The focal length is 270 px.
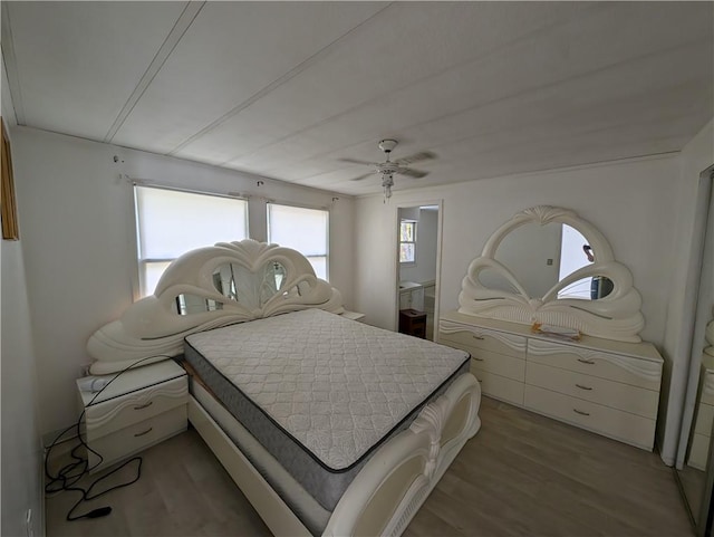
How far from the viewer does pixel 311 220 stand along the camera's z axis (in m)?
4.07

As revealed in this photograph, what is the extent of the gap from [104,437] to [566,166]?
4.50 meters

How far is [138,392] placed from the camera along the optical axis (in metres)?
2.00

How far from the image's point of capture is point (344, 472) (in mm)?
1123

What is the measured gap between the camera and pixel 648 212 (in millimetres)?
2389

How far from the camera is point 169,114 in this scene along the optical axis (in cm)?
173

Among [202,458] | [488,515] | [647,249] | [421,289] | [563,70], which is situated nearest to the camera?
[563,70]

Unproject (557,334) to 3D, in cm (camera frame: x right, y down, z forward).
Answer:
(190, 62, 257)

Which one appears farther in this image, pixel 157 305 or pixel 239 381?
pixel 157 305

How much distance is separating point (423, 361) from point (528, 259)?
1.91 metres

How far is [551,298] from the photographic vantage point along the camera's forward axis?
285 cm

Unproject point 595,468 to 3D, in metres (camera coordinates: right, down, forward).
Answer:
(1.74, 1.46, 1.98)

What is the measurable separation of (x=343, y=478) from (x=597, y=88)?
86.6 inches

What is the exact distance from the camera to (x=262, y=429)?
147 centimetres

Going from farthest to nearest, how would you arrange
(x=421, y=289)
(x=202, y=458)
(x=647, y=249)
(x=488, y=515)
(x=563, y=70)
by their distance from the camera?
1. (x=421, y=289)
2. (x=647, y=249)
3. (x=202, y=458)
4. (x=488, y=515)
5. (x=563, y=70)

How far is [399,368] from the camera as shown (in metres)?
1.93

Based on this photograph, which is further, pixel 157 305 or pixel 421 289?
pixel 421 289

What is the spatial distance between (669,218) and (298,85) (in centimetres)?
316

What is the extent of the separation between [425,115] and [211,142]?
5.62 ft

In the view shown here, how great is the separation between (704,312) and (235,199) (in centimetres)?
415

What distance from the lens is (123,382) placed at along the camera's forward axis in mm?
2094

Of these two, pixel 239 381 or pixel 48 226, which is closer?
pixel 239 381

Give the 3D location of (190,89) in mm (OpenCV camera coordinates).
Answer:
(-884, -946, 1433)
